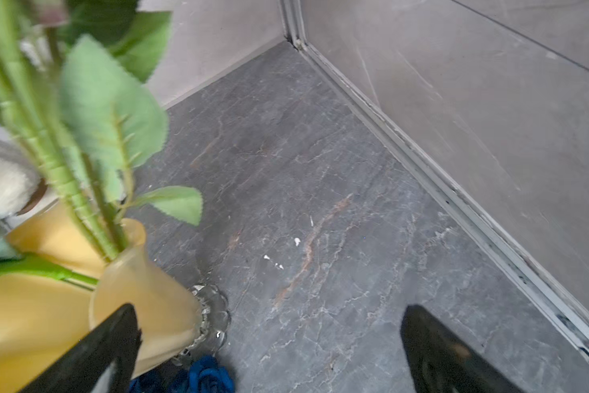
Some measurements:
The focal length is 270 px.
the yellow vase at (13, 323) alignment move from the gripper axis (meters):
left by 0.18, down by 0.09
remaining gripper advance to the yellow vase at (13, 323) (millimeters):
57
